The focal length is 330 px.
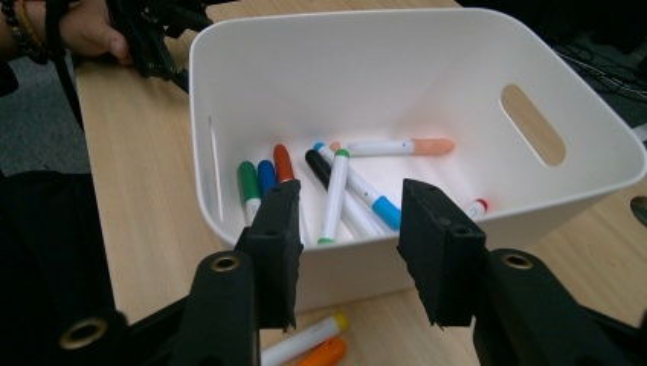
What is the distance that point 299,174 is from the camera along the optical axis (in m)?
0.336

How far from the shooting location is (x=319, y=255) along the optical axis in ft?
0.489

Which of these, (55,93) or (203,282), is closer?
(203,282)

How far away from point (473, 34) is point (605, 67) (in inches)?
75.65

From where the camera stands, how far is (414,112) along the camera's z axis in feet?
1.153

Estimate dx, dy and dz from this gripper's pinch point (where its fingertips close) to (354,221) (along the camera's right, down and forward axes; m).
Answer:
(0.020, 0.029, 0.192)

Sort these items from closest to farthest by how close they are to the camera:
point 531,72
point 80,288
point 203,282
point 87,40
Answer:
point 203,282, point 531,72, point 80,288, point 87,40

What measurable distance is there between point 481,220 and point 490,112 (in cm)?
18.8

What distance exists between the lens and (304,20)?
0.796 feet

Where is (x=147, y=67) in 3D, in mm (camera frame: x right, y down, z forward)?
(-176, -115, 330)

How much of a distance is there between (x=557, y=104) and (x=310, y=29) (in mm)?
192

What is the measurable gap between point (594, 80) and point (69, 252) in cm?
207.8

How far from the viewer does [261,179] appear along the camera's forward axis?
0.309 metres

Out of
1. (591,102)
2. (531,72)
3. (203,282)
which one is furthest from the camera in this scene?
(531,72)

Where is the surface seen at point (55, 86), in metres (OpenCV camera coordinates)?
(-1.010, -0.367, 1.244)

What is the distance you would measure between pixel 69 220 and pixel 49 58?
19.2 cm

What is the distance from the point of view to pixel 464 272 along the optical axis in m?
0.073

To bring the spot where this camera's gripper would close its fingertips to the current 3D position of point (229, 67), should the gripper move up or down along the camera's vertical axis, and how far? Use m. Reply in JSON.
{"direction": "up", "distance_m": 0.094}

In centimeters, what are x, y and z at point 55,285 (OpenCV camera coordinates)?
(-23.4, 9.0, 28.9)

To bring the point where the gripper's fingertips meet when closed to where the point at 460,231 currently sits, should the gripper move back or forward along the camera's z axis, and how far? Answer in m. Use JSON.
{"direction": "back", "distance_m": 0.040}

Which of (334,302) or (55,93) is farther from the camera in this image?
(55,93)

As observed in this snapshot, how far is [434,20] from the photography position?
269 mm

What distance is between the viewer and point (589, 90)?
0.221 meters

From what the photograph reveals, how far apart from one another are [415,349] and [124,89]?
0.410 metres

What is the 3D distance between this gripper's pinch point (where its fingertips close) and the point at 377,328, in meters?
0.193

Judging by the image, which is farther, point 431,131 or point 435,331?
point 431,131

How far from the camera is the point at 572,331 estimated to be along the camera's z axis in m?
0.050
